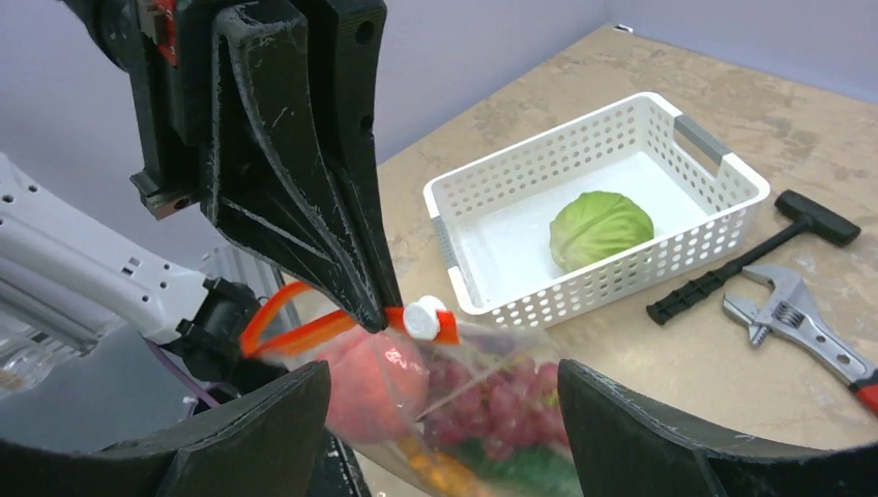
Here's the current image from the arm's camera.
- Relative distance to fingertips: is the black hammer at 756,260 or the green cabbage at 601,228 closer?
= green cabbage
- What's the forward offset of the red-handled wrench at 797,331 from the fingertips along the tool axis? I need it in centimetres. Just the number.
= 14.8
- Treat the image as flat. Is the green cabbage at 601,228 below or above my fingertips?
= above
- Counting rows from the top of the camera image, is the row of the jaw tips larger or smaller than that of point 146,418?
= smaller
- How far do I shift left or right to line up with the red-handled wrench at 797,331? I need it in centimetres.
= right 30.3
